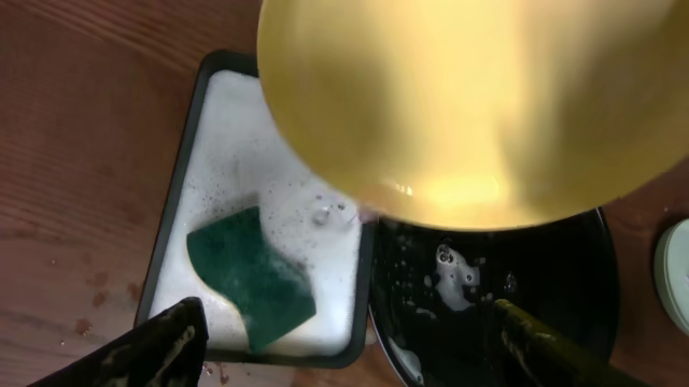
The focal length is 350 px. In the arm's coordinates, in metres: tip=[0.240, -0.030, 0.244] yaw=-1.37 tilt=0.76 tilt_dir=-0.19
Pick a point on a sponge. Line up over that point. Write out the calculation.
Sponge: pixel (253, 281)
Where the gripper would land: (256, 287)
Gap right in the picture ≈ -0.003 m
Gap up in the picture ≈ 0.006 m
Picture right, in the arm's axes = (cos(yaw), sin(yaw)) = (cos(-1.37), sin(-1.37)) = (0.199, -0.980)
Picture up, in the arm's axes = (-sin(yaw), cos(yaw)) = (0.980, 0.199)
Move = gap right · picture right + gap up · picture up = -0.003 · (0.199, -0.980) + 0.006 · (0.980, 0.199) = (0.005, 0.004) m
New position = tip + move = (0.240, -0.030) + (0.005, 0.004) = (0.245, -0.026) m
Distance to move = √(0.005² + 0.004²) = 0.006 m
Lined up before moving (within 0.02 m)? 0.006 < 0.02, so yes
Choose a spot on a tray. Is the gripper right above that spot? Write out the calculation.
Tray: pixel (173, 204)
Where the gripper would land: (256, 287)
Gap right in the picture ≈ -0.074 m
Gap up in the picture ≈ 0.070 m
Picture right, in the arm's axes = (cos(yaw), sin(yaw)) = (cos(-1.37), sin(-1.37)) = (0.199, -0.980)
Picture up, in the arm's axes = (-sin(yaw), cos(yaw)) = (0.980, 0.199)
Move = gap right · picture right + gap up · picture up = -0.074 · (0.199, -0.980) + 0.070 · (0.980, 0.199) = (0.054, 0.086) m
New position = tip + move = (0.240, -0.030) + (0.054, 0.086) = (0.294, 0.056) m
Distance to move = √(0.054² + 0.086²) = 0.102 m
Lined up (within 0.02 m)? 0.102 ≥ 0.02, so no
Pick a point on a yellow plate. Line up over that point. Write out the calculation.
Yellow plate: pixel (474, 98)
Where the gripper would land: (256, 287)
Gap right in the picture ≈ 0.078 m
Gap up in the picture ≈ 0.095 m
Picture right, in the arm's axes = (cos(yaw), sin(yaw)) = (cos(-1.37), sin(-1.37)) = (0.199, -0.980)
Picture up, in the arm's axes = (-sin(yaw), cos(yaw)) = (0.980, 0.199)
Move = gap right · picture right + gap up · picture up = 0.078 · (0.199, -0.980) + 0.095 · (0.980, 0.199) = (0.109, -0.058) m
New position = tip + move = (0.240, -0.030) + (0.109, -0.058) = (0.349, -0.088) m
Distance to move = √(0.109² + (-0.058)²) = 0.123 m
Lined up before moving (within 0.02 m)? 0.123 ≥ 0.02, so no
